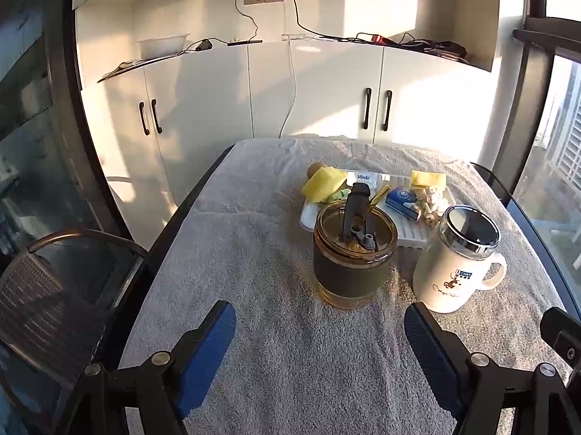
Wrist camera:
If a wiper moved rightward across the whole photo, which would it pass later, the yellow sponge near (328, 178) or the metal lid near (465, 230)?
the metal lid

Does the metal lid come after or before the image centre in a left-to-right scan?
after

